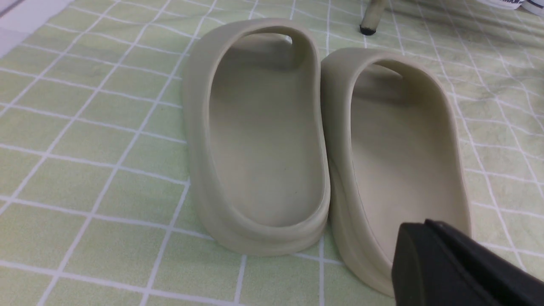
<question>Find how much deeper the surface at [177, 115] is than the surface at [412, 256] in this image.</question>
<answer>about 0.208 meters</answer>
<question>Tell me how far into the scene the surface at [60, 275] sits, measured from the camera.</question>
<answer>about 0.200 meters</answer>
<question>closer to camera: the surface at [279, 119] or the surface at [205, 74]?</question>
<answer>the surface at [205, 74]</answer>
